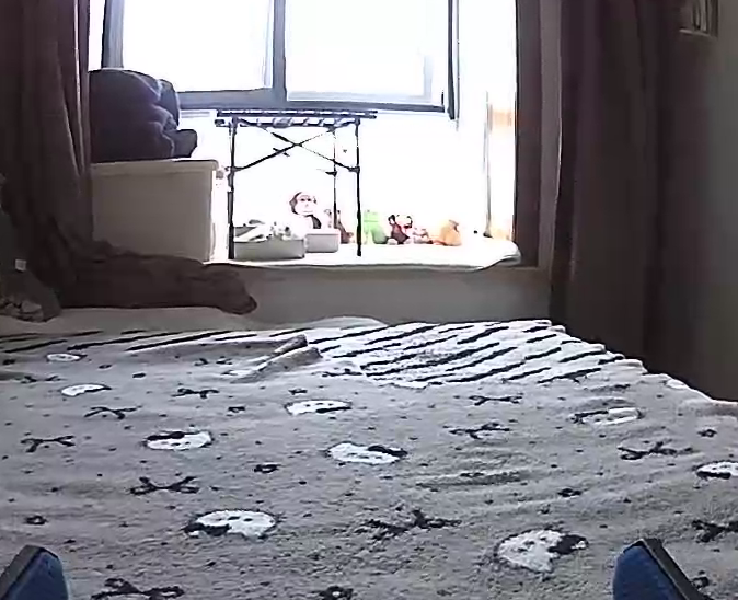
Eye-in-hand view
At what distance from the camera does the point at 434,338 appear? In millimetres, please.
1554 millimetres
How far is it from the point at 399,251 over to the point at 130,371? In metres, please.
1.332 metres
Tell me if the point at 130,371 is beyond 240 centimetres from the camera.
no
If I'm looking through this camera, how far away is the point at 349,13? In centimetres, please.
264.3 centimetres
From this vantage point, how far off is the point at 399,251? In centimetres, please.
241.0 centimetres
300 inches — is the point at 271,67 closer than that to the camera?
yes
